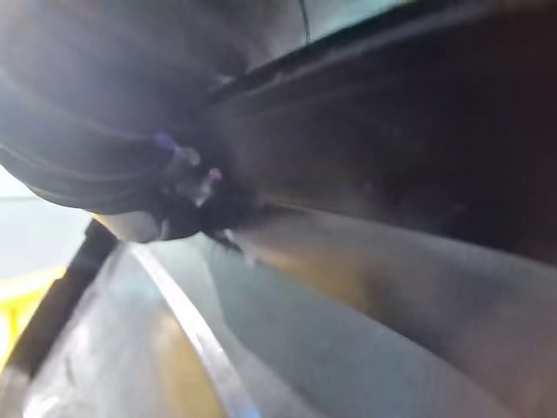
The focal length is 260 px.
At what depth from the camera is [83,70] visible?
58 millimetres

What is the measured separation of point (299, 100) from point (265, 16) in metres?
0.02

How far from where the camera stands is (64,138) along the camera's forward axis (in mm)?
68

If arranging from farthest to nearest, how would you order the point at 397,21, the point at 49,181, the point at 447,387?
the point at 447,387, the point at 49,181, the point at 397,21

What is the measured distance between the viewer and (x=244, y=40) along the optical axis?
6.4 cm

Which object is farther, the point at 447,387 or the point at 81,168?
the point at 447,387

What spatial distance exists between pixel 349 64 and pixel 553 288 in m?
0.14

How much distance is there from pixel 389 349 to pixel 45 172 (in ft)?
0.55

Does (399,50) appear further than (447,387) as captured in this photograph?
No

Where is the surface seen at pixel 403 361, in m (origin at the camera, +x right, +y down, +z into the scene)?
(0.071, 0.076, 0.140)

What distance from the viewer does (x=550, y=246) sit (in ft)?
0.26

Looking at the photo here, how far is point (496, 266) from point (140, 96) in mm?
168

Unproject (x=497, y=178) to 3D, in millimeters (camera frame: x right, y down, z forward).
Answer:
(58, -10, 67)

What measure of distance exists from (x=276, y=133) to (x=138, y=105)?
1.53 inches

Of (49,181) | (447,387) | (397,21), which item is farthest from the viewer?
(447,387)

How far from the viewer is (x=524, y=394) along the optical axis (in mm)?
89

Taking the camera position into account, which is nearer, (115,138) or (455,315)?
(115,138)

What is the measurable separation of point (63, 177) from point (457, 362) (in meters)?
0.18

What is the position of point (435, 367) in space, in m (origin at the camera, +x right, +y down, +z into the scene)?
(0.084, 0.076, 0.134)

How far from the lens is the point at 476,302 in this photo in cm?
13.2

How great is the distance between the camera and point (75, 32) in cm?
5.3

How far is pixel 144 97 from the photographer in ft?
0.23

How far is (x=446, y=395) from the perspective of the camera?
124mm
